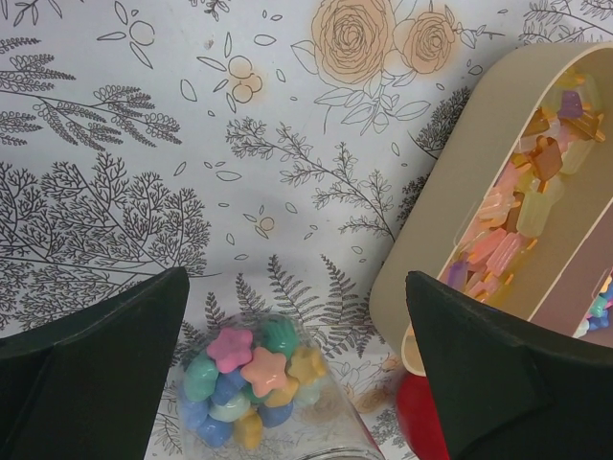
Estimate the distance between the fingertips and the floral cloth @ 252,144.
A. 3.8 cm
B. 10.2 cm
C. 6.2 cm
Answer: C.
